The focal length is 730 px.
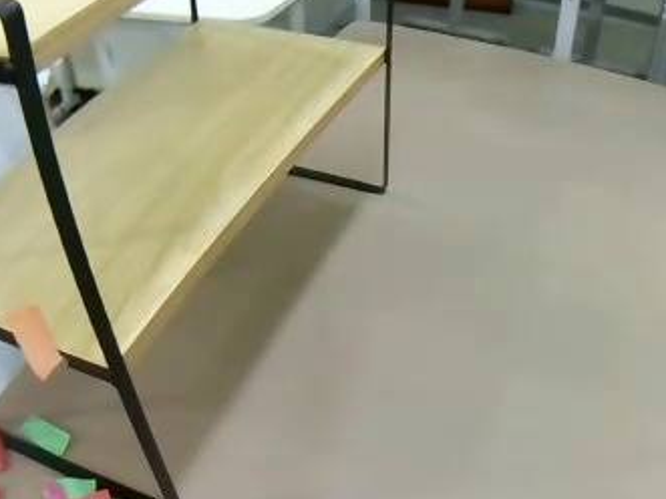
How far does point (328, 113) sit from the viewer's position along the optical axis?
1.860ft

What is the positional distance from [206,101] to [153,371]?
22.1cm

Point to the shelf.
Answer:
(149, 163)

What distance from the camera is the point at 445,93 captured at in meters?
0.905

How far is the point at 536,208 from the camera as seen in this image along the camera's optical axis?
72.5 cm

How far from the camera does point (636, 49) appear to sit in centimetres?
306.7

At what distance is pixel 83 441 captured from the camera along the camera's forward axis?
53.1 centimetres

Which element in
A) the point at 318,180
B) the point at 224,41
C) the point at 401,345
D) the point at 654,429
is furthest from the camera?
the point at 318,180

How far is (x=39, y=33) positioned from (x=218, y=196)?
0.225m

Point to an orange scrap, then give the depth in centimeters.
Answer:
(33,337), 39.3 centimeters

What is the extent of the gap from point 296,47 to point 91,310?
38.2cm

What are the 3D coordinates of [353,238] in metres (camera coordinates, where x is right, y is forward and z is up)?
(0.019, 0.693, 0.011)

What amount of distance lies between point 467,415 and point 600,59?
282.2cm

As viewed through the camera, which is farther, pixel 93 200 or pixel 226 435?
pixel 226 435

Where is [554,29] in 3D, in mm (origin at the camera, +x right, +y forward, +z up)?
(971, 3125, 1023)

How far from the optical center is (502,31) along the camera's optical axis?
3120 mm

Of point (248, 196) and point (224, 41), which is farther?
point (224, 41)

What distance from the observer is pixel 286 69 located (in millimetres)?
615

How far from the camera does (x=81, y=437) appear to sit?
0.533 m
